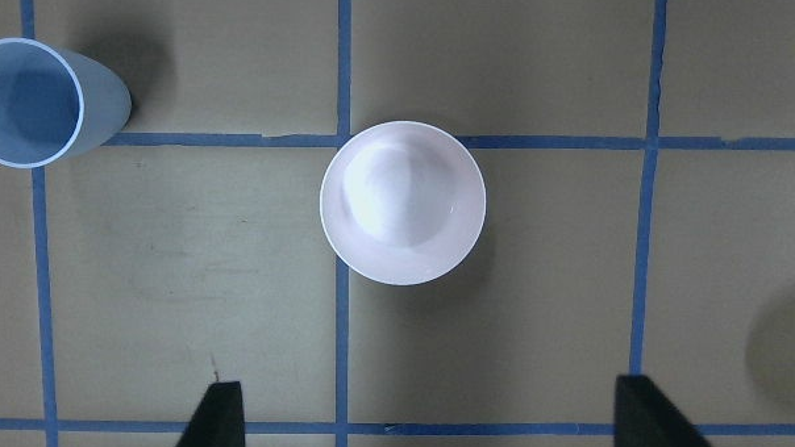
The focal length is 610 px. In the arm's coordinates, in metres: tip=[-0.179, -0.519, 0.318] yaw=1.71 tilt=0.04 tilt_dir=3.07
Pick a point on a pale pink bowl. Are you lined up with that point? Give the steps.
Pale pink bowl: pixel (404, 203)
Spot straight below the gripper: (393, 216)
Offset right in the picture ≈ 0.008 m
Offset up in the picture ≈ 0.010 m
Picture right, in the arm's axes = (cos(yaw), sin(yaw)) = (cos(1.71), sin(1.71)) = (-0.139, 0.990)
Picture up, in the arm's axes = (-sin(yaw), cos(yaw)) = (-0.990, -0.139)
Move = offset right · picture right + offset up · picture up = 0.008 · (-0.139, 0.990) + 0.010 · (-0.990, -0.139) = (-0.011, 0.007) m
Goal = tip + move = (-0.179, -0.519) + (-0.011, 0.007) = (-0.190, -0.512) m
Length of the move = √((-0.011)² + 0.007²) = 0.013 m
Lined up (within 0.02 m)? 0.013 < 0.02, so yes
